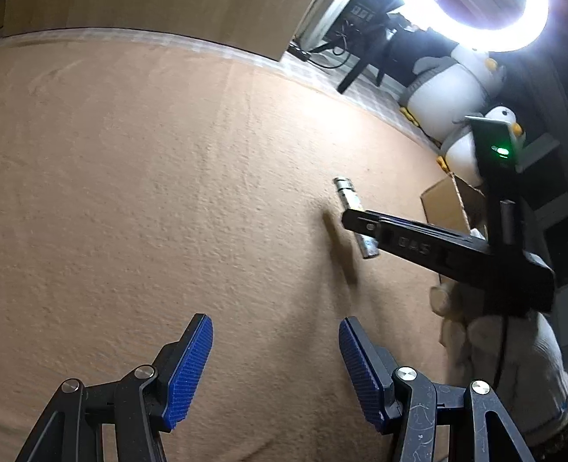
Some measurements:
For the log: distance between the spot at pixel column 134, row 47 and the spot at pixel column 226, row 131 (cm)? -> approx. 20.9 cm
For the log: distance between the spot at pixel column 417, row 68 and the spot at pixel column 160, row 62 (cm)? -> approx. 50.6 cm
For the log: distance between the spot at pixel column 63, row 327 and the spot at pixel column 287, row 202 (cm)? -> approx. 21.3 cm
Where along the depth axis is the spot at pixel column 287, row 202, counting from the camera (cm)? -> approx. 25.0 cm
I want the depth gap: how far behind the spot at pixel column 154, row 332 is the spot at pixel column 417, row 68 (cm)? -> approx. 30.5 cm
